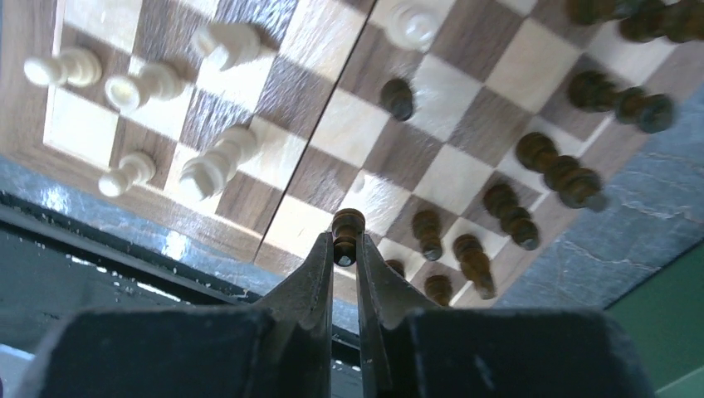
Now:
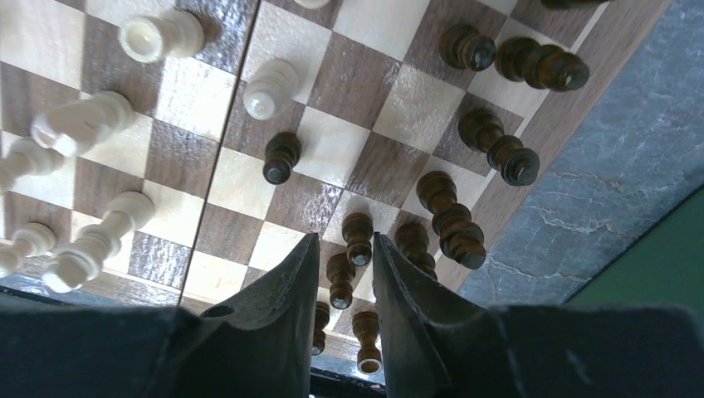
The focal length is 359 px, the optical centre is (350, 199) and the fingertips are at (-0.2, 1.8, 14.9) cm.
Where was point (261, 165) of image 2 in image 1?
[370, 111]
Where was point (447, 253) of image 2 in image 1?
[567, 197]
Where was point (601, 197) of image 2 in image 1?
[685, 182]
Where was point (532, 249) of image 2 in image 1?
[605, 230]
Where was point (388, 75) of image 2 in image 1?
[511, 28]
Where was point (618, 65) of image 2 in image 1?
out of view
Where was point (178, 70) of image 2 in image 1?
[308, 8]
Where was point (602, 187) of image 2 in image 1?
[687, 172]
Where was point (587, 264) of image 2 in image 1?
[659, 253]
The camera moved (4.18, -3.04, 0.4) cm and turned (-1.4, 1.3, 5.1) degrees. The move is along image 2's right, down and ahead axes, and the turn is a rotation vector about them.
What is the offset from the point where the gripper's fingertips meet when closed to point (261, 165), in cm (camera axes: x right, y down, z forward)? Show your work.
Match in image 1: (370, 111)
Lens distortion: small
With the camera's turn undone = (370, 111) rotated by (1.4, -1.3, -5.1) degrees = (354, 101)
Disparity in x = 354 − 261 = 93 px
Pixels from centre = 354 − 350 = 4 px
Depth = (focal length × move right − pixels from centre × move ahead) ÷ disparity = (359 × 4.18 − 4 × 0.4) ÷ 93 = (1500.62 − 1.6) ÷ 93 = 1499.02 ÷ 93 = 16.1 cm
Right of the camera = (x − centre x) × depth ÷ focal length = (261 − 350) × 16.1 ÷ 359 = -4.0 cm
Down from the camera = (y − centre y) × depth ÷ focal length = (165 − 199) × 16.1 ÷ 359 = -1.5 cm
Offset = (right, down, depth) − fingertips = (-4.0, -1.5, 16.1) − (-0.2, 1.8, 14.9) = (-3.8, -3.3, 1.2) cm
Would closing now pinch that exact spot? no
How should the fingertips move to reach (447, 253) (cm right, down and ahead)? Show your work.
Match in image 1: (567, 197)
Lens distortion: small
With the camera's turn undone = (567, 197) rotated by (1.4, -1.3, -5.1) degrees = (555, 170)
Disparity in x = 555 − 447 = 108 px
Pixels from centre = 555 − 350 = 205 px
Depth = (focal length × move right − pixels from centre × move ahead) ÷ disparity = (359 × 4.18 − 205 × 0.4) ÷ 108 = (1500.62 − 82) ÷ 108 = 1418.62 ÷ 108 = 13.1 cm
Right of the camera = (x − centre x) × depth ÷ focal length = (447 − 350) × 13.1 ÷ 359 = 3.5 cm
Down from the camera = (y − centre y) × depth ÷ focal length = (253 − 199) × 13.1 ÷ 359 = 2.0 cm
Offset = (right, down, depth) − fingertips = (3.5, 2.0, 13.1) − (-0.2, 1.8, 14.9) = (3.7, 0.2, -1.8) cm
Would closing now pinch that exact spot? maybe
